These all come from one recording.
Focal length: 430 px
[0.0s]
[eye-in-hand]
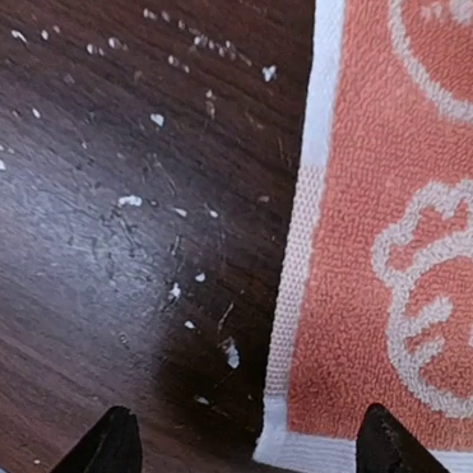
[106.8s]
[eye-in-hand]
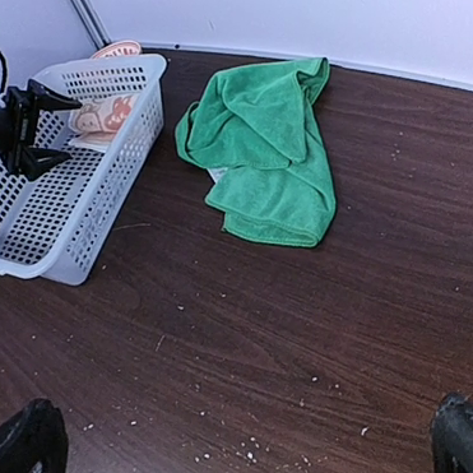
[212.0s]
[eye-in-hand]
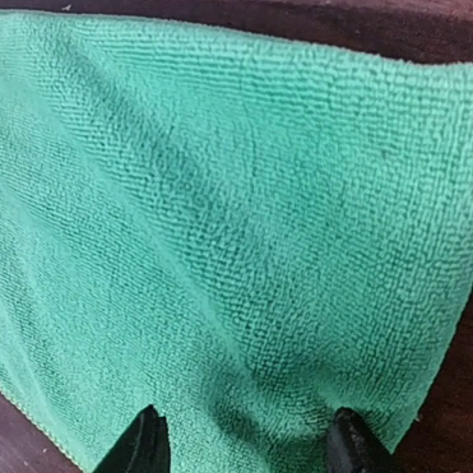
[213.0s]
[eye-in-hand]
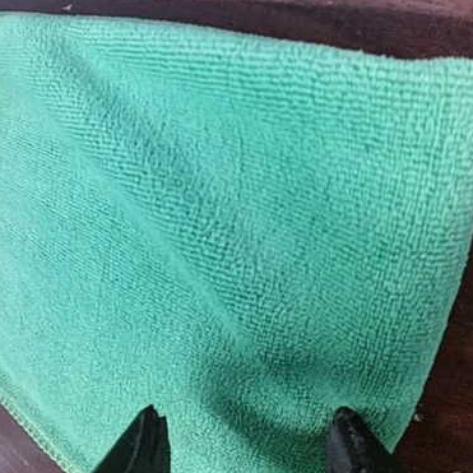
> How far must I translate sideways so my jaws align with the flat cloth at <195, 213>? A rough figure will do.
left 1 centimetre
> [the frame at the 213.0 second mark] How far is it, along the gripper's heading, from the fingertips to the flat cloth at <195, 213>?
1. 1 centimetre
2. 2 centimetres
2
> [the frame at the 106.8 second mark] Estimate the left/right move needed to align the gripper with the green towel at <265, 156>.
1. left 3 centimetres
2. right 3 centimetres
2
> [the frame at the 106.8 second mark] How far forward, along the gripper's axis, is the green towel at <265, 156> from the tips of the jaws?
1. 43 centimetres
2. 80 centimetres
1
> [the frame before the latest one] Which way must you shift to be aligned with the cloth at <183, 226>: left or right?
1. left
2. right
1
